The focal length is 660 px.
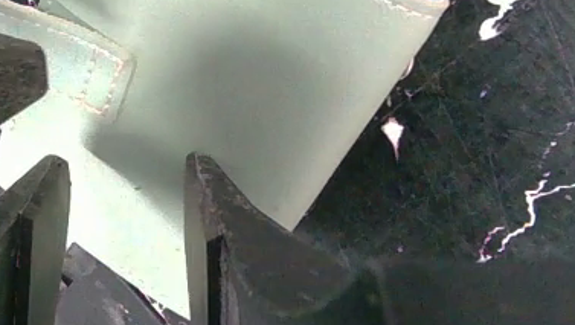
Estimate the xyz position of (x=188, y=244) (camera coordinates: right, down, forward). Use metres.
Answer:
(-0.023, 0.019, 0.153)

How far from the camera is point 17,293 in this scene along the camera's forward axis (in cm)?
9.6

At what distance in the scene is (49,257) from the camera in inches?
4.89

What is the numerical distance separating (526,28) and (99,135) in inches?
3.65

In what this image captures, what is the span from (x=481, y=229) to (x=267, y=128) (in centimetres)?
4.8

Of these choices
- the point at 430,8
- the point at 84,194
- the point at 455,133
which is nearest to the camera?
the point at 430,8

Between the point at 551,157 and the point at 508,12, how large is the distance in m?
0.029

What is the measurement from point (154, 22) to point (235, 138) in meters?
0.030

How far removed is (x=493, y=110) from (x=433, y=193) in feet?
0.073

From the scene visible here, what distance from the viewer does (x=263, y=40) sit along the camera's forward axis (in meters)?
0.130

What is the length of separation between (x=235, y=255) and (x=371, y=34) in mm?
55

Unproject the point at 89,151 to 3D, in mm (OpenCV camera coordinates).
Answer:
(-48, -2, 157)

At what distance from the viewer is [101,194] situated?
16.3 cm

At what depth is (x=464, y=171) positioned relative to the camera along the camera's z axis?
0.471 ft

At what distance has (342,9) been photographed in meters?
0.123

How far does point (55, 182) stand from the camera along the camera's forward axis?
13.2 cm

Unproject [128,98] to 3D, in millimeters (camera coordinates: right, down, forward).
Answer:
(-36, -14, 146)

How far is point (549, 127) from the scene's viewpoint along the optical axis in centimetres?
13.3

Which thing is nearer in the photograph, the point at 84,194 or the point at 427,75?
the point at 427,75

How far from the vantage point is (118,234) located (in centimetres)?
16.9

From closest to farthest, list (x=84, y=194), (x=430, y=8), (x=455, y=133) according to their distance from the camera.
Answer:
(x=430, y=8)
(x=455, y=133)
(x=84, y=194)

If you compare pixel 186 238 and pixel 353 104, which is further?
pixel 186 238
